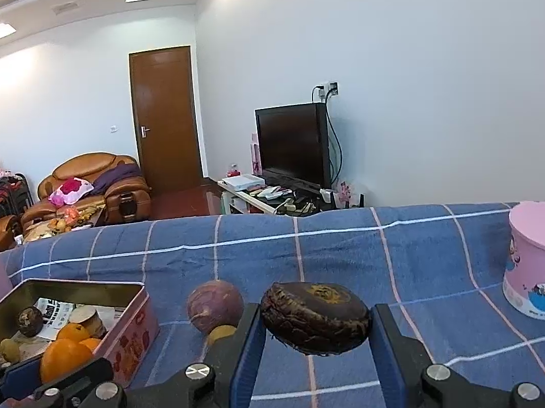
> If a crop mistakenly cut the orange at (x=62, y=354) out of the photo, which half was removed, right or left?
left
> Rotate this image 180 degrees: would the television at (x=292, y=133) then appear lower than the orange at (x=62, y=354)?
yes
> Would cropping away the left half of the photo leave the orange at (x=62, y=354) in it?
no
